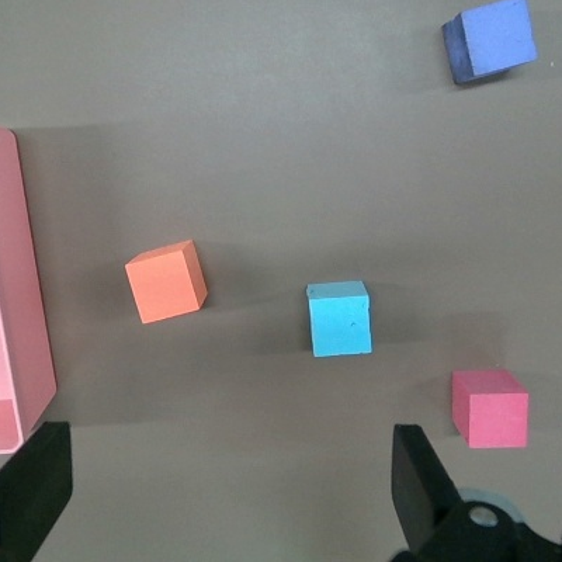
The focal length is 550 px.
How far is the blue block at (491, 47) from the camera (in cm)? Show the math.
Real span ≈ 6.0 cm
Endpoints: (480, 7), (499, 72)
Apparent span = √((499 − 480)² + (72 − 7)²) = 68 px
Distance from the camera = focal length × real span / apparent span = 550 × 6.0 / 68 = 48.5 cm
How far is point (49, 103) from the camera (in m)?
0.566
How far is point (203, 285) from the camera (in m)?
0.571
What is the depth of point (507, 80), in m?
0.549
